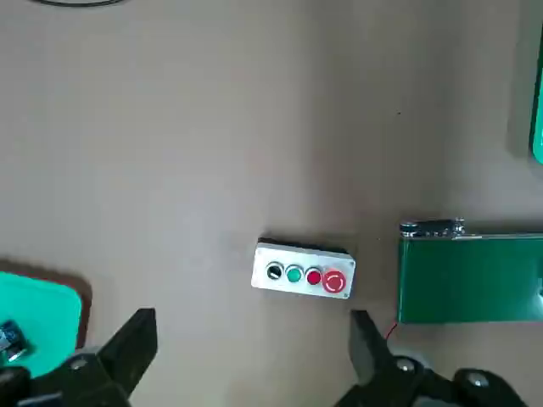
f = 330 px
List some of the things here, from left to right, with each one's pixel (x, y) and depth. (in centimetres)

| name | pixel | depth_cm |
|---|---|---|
| turquoise plastic tray | [47, 313] | 62.6 |
| green metal box | [447, 276] | 56.3 |

